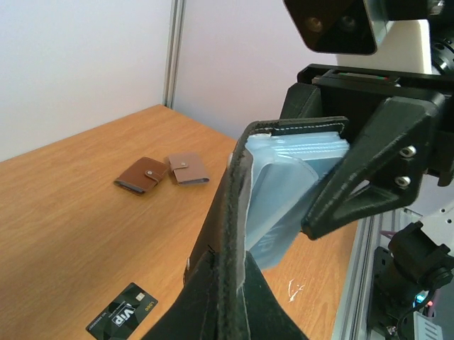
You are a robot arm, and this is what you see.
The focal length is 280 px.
> If the picture were mirrored vertically, on which side of the tan wallet at x=186, y=166 would the card at x=117, y=321 show up, left or right?
A) right
B) left
B) left
> Picture a shutter sliding up over the image from the bottom. Which gets covered first: the dark brown wallet at x=139, y=178 or the card at x=117, y=321?
A) the card
B) the dark brown wallet
A) the card
> If x runs from the photo's left edge rightward, is the card at x=117, y=321's x minus the tan wallet at x=186, y=166's x positive?
A) yes
B) no
B) no
